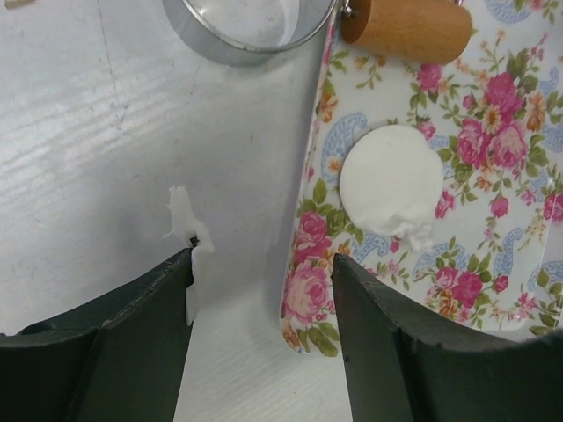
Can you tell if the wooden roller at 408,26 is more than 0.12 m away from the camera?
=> Yes.
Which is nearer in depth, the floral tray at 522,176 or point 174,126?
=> point 174,126
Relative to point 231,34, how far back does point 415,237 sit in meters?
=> 0.048
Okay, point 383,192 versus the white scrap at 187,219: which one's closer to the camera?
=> white scrap at 187,219
